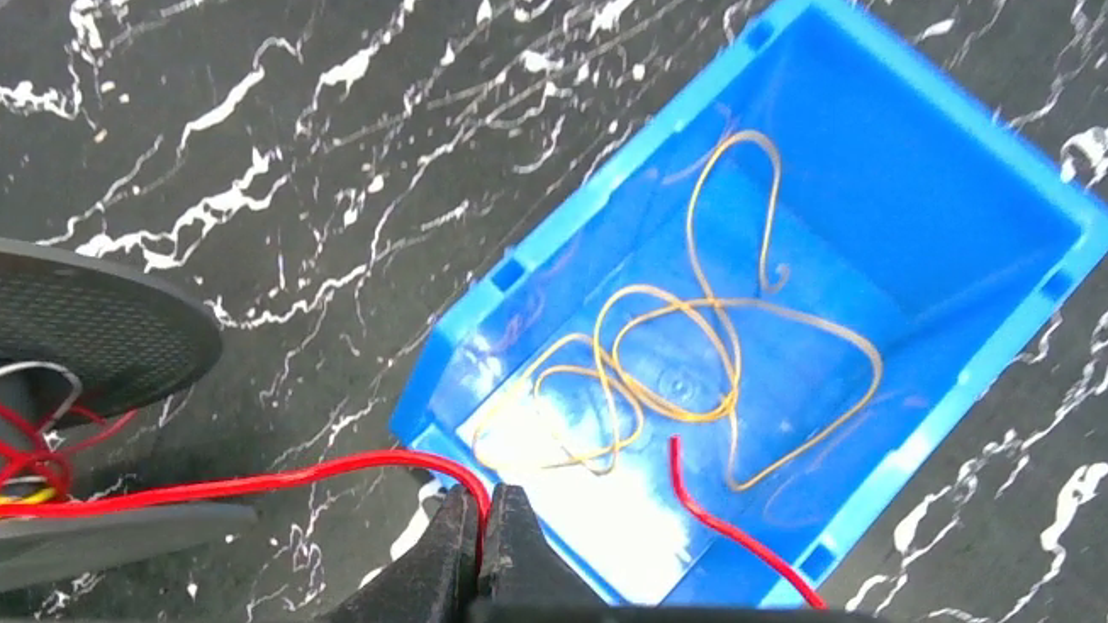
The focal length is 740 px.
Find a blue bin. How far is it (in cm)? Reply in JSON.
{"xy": [940, 240], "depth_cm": 31.7}
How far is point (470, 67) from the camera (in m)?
0.39
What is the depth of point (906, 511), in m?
0.35
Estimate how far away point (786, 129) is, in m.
0.34
